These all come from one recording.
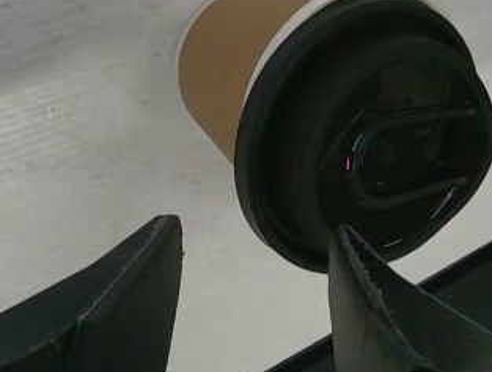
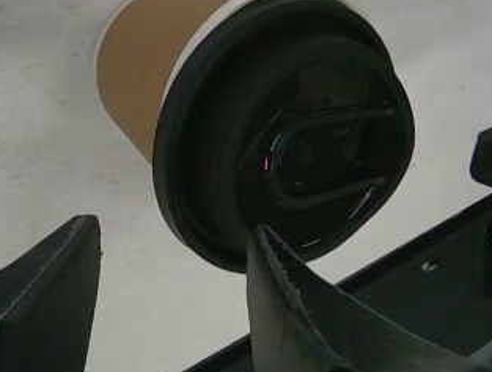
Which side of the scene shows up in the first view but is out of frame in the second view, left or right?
Left
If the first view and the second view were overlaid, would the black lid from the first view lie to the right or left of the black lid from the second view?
Right
